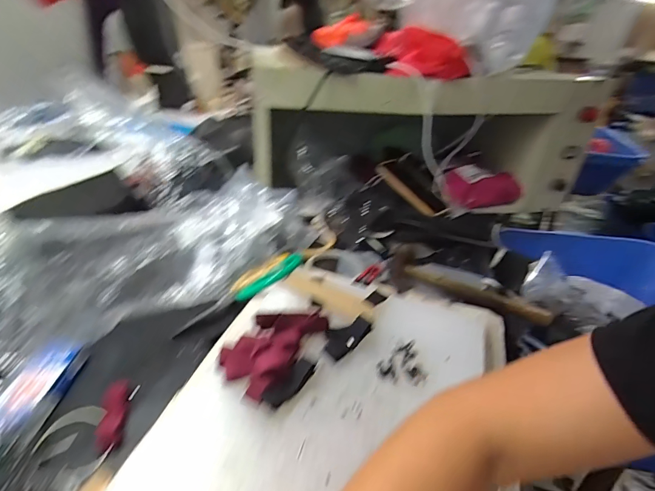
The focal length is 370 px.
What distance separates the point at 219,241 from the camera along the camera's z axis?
21.75 inches

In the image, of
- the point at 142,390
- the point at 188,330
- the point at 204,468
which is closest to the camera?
the point at 204,468

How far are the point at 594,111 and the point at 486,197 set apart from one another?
255mm

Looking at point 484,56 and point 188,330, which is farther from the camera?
point 484,56

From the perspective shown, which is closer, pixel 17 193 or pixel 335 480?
pixel 335 480

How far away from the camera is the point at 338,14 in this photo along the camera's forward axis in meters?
2.115

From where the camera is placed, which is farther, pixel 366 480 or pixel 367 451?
pixel 367 451

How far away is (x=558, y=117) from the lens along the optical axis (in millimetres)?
727

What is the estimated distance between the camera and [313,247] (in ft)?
2.102

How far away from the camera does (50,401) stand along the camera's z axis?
363 millimetres

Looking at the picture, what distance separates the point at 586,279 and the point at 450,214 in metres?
0.388

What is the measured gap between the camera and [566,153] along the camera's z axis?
0.765 metres

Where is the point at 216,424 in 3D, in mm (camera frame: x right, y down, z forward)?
(-94, 152, 318)

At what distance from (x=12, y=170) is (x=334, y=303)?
67.8cm

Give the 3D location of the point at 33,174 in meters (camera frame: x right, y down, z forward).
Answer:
(-0.553, -0.134, 0.704)

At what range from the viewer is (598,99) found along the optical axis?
0.722 m

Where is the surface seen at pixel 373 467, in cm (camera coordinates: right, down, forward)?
(2.7, 13.1, 22.1)

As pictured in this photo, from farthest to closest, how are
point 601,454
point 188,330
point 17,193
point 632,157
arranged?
point 632,157 → point 17,193 → point 188,330 → point 601,454

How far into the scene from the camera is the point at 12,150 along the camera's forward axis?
2.315 ft

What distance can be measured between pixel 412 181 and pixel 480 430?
0.661m

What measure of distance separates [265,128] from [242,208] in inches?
6.50

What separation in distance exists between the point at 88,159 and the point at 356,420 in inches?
28.30

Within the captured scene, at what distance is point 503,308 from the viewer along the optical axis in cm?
52.8
